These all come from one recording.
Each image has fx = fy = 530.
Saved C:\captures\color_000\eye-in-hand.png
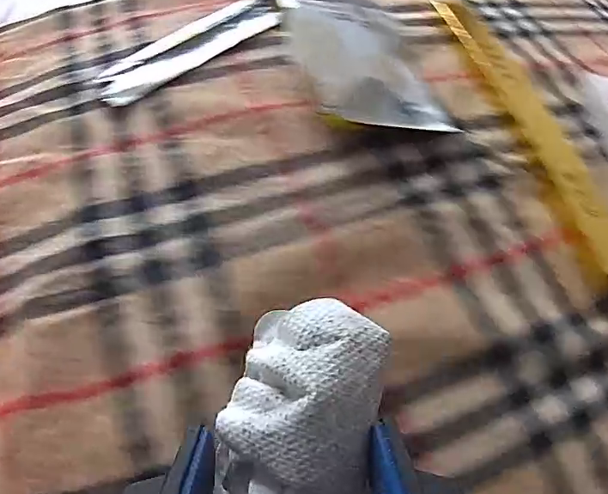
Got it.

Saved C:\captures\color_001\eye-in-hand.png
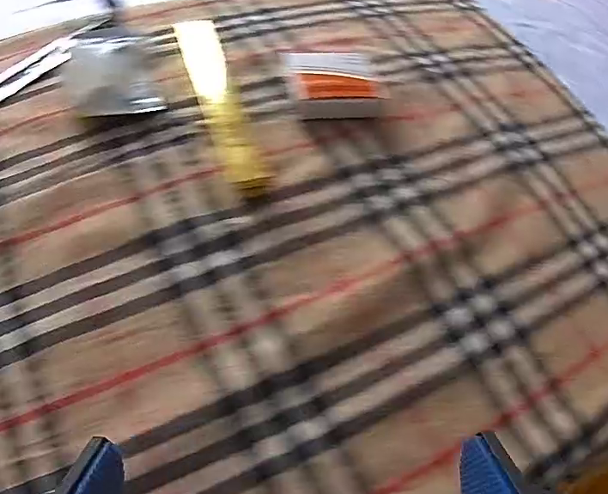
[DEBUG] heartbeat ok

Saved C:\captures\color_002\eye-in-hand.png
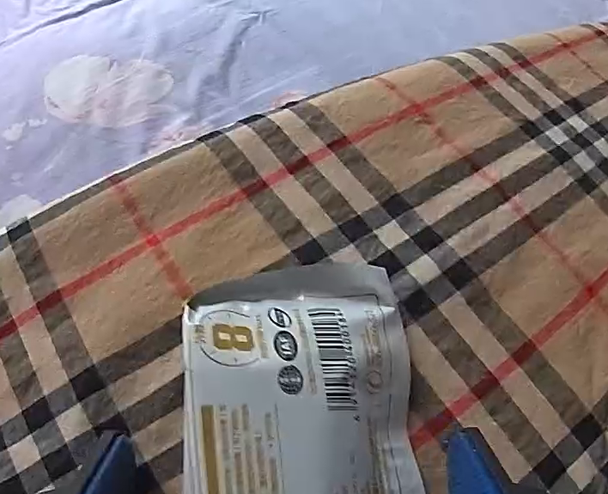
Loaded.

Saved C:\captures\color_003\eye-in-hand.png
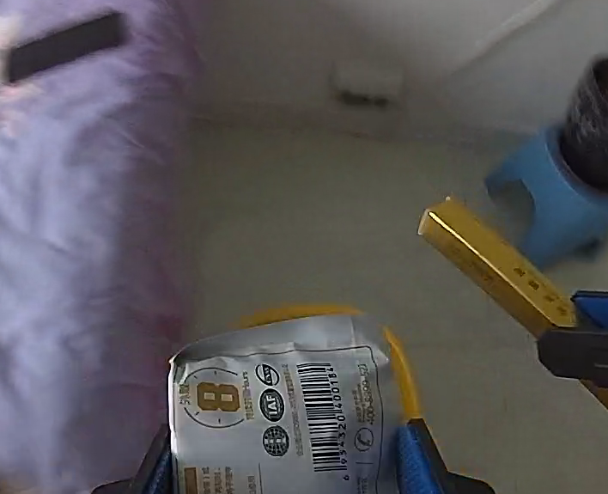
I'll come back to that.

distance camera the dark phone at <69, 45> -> Its depth is about 22.5 inches.
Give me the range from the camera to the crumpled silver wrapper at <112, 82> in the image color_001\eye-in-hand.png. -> It's 11.1 inches away.
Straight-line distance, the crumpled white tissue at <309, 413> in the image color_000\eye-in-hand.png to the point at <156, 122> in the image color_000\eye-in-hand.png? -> Around 5.1 inches.
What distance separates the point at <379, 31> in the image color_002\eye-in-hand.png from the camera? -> The camera is 24.1 inches from the point at <379, 31> in the image color_002\eye-in-hand.png.
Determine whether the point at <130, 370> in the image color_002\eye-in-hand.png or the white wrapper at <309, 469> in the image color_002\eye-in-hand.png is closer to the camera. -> The white wrapper at <309, 469> in the image color_002\eye-in-hand.png is closer.
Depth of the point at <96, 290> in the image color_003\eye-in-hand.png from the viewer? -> It's about 16.8 inches away.
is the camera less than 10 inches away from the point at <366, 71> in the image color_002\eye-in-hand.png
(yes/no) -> no
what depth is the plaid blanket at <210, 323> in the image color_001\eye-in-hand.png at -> I'd say 8.5 inches.
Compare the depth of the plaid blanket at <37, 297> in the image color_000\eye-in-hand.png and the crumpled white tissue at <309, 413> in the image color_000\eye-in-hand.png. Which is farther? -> The plaid blanket is farther.
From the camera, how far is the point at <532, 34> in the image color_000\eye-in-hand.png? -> 9.7 inches.
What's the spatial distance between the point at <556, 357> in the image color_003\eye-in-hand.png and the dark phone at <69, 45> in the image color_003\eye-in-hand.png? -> My estimate is 24.6 inches.
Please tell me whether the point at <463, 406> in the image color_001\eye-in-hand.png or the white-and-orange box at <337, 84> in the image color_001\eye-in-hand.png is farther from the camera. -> The white-and-orange box at <337, 84> in the image color_001\eye-in-hand.png, by depth.
